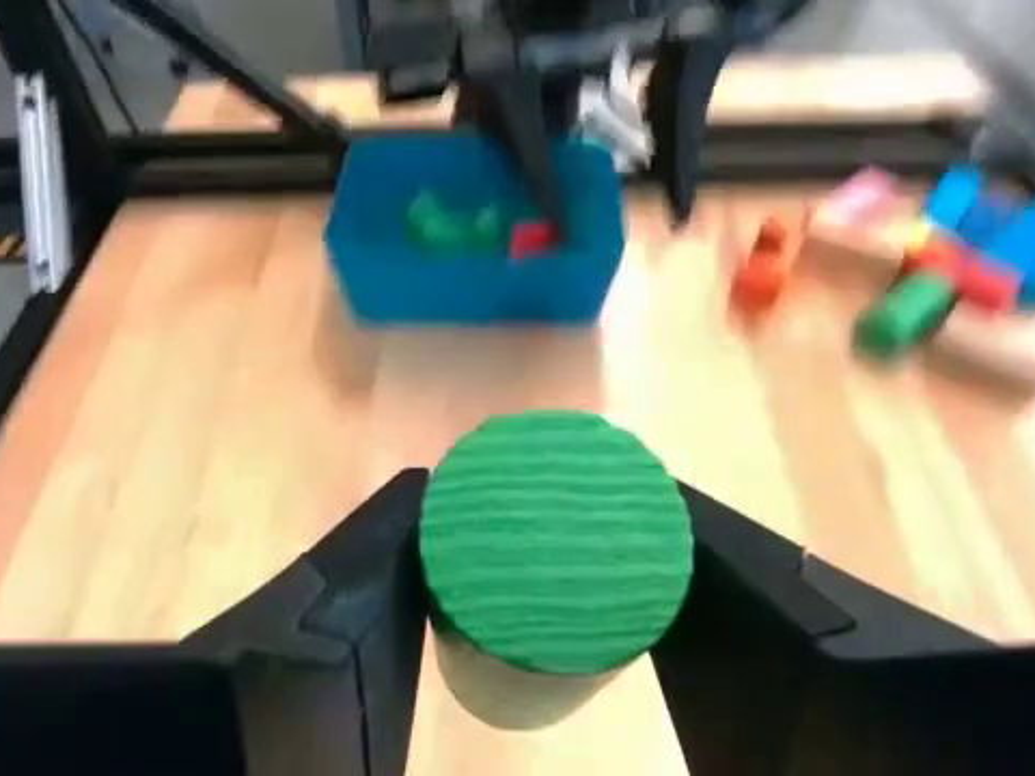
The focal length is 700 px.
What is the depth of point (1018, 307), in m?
0.446
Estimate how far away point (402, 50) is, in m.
0.265
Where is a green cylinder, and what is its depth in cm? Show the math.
Location: (913, 309)
Edge pixels: (864, 352), (946, 279)
Apparent size = √((946 - 864)² + (352 - 279)²) = 110 px
Physical size ≈ 6.8 cm
Distance from the camera = focal length · physical size / apparent size = 700 · 6.8 / 110 = 43.3 cm
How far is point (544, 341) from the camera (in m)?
0.457
